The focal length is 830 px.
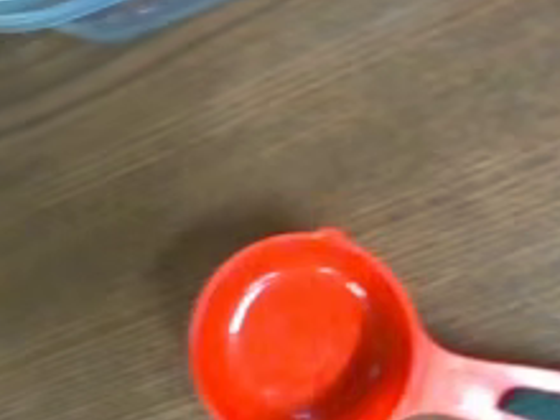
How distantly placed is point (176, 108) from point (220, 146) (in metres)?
0.019

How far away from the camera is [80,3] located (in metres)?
0.197

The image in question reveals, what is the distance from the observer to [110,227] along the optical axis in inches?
10.19

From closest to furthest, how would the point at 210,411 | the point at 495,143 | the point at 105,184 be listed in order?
the point at 210,411 → the point at 495,143 → the point at 105,184

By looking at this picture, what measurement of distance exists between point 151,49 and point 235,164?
0.157ft

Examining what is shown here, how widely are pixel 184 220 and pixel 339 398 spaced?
73 millimetres

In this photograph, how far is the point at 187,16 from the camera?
0.266 metres

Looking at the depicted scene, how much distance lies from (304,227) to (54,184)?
0.083 meters

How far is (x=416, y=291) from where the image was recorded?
238 mm

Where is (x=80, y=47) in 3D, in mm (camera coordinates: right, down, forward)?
(-66, -53, 272)

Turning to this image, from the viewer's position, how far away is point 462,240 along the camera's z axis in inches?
9.37

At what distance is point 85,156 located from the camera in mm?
265

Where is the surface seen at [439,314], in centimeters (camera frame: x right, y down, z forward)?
(4.4, 3.0, 23.6)

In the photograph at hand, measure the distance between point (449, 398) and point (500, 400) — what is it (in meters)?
0.012

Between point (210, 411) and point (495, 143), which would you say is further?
point (495, 143)

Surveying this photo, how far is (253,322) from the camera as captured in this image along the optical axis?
0.231m

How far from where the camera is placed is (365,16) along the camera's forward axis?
0.834ft

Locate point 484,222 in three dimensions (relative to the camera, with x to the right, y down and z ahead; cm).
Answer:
(5.6, 0.4, 23.8)

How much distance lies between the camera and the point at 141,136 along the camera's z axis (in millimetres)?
262

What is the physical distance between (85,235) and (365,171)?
90mm

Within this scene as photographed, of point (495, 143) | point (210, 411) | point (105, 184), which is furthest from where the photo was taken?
point (105, 184)

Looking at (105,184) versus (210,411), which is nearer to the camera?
(210,411)
